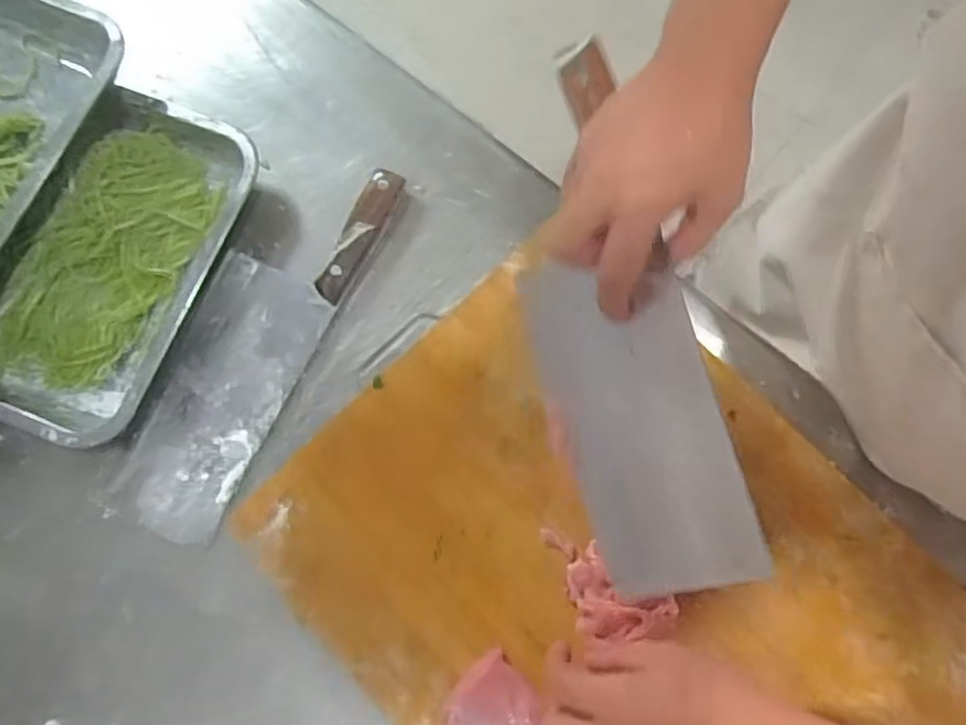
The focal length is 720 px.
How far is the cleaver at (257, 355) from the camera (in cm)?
60.6
